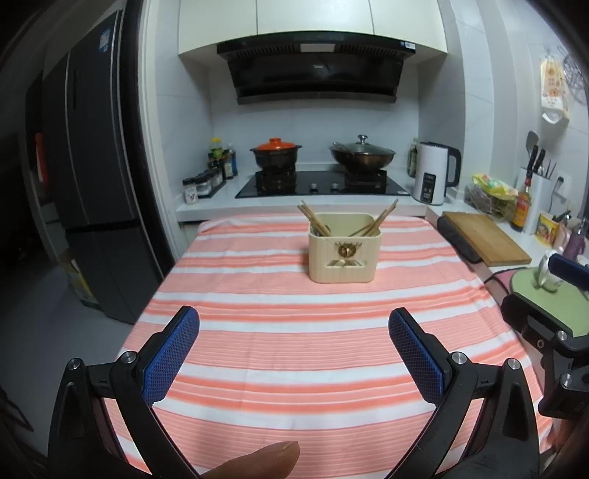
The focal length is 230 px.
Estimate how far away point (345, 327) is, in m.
0.413
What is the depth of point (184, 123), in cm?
87.4
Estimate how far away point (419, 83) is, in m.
0.946
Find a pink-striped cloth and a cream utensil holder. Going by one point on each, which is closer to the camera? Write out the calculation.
Pink-striped cloth: at (289, 358), depth ≈ 36.0 cm
Cream utensil holder: at (338, 258), depth ≈ 49.0 cm
Compare the depths: 36.0 < 49.0
Closer: pink-striped cloth
